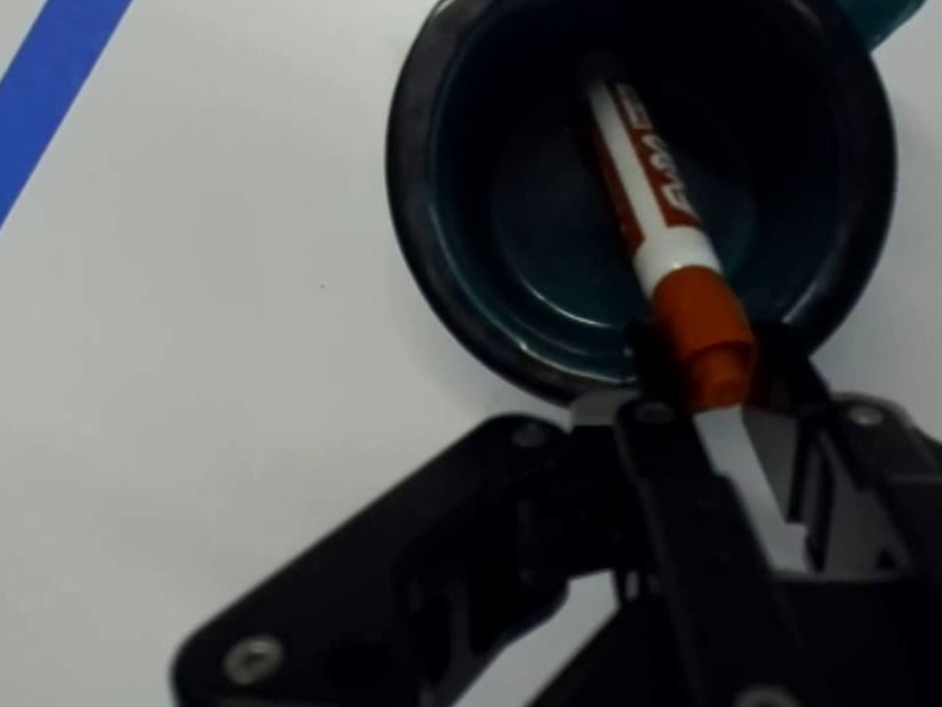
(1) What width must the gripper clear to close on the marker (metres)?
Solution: For the marker, the width is 0.017 m.
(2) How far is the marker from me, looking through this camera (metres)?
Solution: The z-distance from the camera to the marker is 0.188 m.
